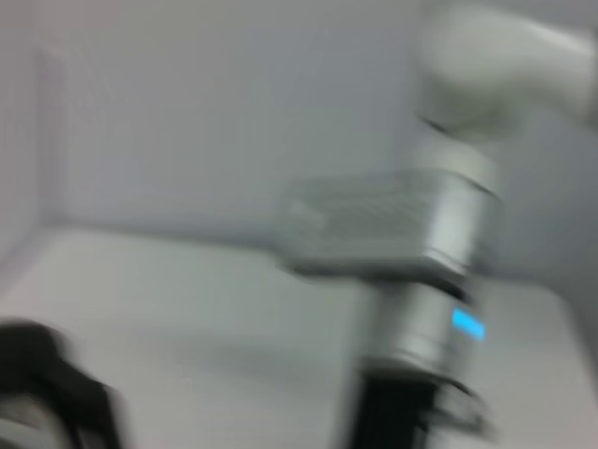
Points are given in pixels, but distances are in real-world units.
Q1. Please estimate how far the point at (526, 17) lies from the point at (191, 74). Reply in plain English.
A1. Just about 0.342 metres.

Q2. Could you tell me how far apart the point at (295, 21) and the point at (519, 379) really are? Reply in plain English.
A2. approx 0.416 metres

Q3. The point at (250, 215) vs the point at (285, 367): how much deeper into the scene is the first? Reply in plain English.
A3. About 0.173 metres further away.

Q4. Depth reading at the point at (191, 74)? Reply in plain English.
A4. Estimated at 0.798 metres.

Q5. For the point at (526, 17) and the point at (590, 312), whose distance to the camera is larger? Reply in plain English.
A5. I think the point at (590, 312).

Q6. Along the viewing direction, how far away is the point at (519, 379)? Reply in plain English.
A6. Roughly 0.715 metres.

